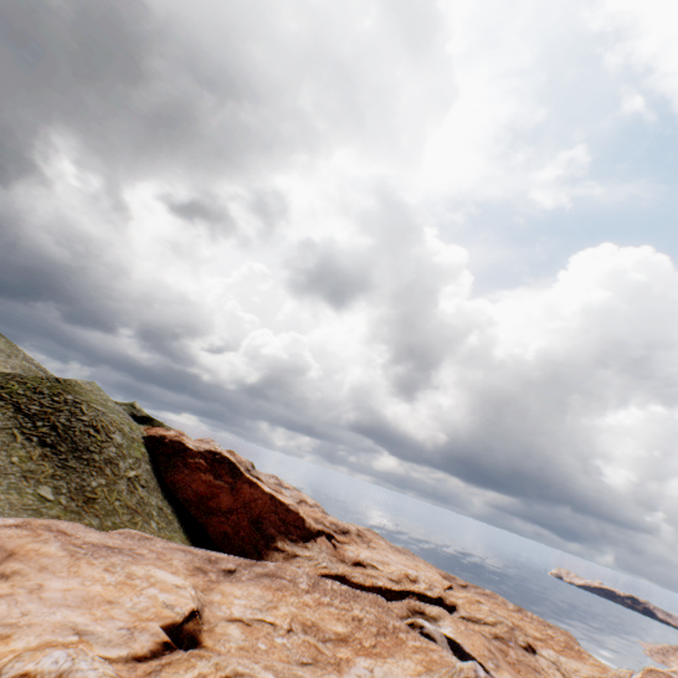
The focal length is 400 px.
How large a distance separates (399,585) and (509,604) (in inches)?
1265

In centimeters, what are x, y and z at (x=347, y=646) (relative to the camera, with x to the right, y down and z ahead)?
(54, 2146, 2793)

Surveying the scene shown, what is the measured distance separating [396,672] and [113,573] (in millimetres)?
19379

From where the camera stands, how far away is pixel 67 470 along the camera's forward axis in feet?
113

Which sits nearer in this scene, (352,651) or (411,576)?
(352,651)

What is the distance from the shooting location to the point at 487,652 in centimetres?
3451

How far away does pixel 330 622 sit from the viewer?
30.0 m

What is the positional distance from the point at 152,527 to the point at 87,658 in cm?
2234

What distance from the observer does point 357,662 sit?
2638cm

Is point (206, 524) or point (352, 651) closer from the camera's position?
point (352, 651)

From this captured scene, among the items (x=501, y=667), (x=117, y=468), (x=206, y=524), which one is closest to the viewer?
(x=501, y=667)

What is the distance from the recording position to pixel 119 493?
36.4 metres

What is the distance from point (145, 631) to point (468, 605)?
40.0 metres

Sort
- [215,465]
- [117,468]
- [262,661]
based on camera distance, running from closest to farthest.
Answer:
[262,661] < [117,468] < [215,465]

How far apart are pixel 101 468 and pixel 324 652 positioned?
25.0m

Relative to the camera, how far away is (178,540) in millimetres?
38186

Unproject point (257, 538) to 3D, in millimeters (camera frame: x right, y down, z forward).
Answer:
(-9345, 22981, 45807)

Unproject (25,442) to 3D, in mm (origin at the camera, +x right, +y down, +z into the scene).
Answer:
(-26782, 8979, 34021)

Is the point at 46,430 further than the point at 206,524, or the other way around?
the point at 206,524

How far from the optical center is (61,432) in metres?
37.0

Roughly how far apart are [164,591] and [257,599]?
8.26 metres

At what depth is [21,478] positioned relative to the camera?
3072 centimetres

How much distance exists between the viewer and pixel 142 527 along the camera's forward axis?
35206 mm
